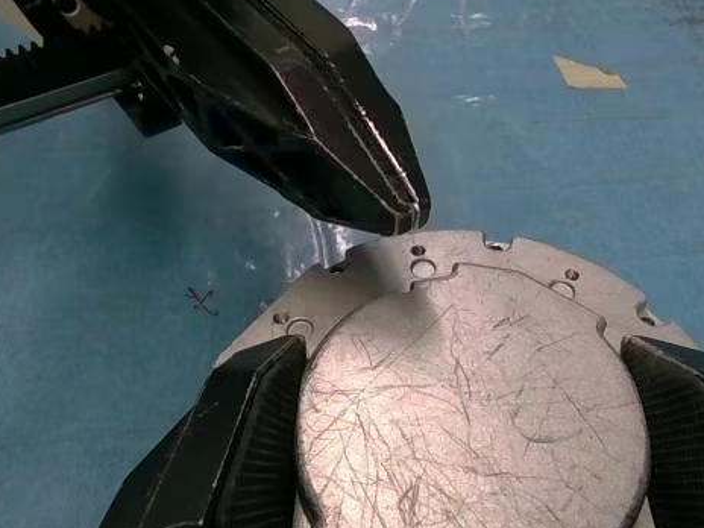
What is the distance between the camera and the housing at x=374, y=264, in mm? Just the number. 118
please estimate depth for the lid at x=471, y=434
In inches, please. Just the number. 3.3
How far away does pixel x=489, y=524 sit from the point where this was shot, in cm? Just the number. 7.5
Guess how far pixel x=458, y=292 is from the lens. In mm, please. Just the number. 103
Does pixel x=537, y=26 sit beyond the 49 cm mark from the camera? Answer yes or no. No.
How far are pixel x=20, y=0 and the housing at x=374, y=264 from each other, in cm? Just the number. 9.2
